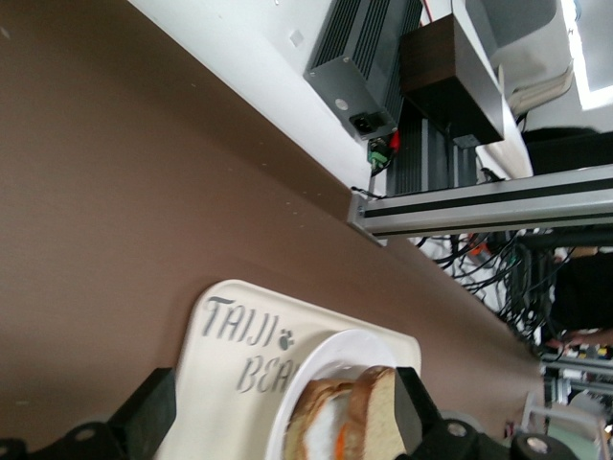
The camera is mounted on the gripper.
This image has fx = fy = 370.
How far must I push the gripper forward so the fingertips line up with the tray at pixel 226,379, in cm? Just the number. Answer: 13
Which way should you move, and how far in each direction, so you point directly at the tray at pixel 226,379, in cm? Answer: 6 to the left and 7 down
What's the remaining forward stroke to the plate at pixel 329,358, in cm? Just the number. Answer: 21
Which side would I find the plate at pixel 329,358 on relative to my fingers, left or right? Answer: right
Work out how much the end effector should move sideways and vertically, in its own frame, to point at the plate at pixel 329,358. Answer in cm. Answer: 3 to the right and 8 down
